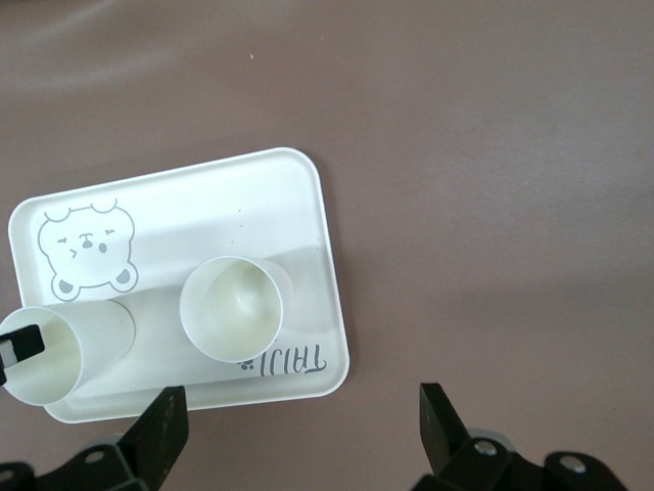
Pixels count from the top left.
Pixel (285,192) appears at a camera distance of 34.8cm.
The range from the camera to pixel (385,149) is 33.8cm.
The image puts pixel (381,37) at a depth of 33.3cm.
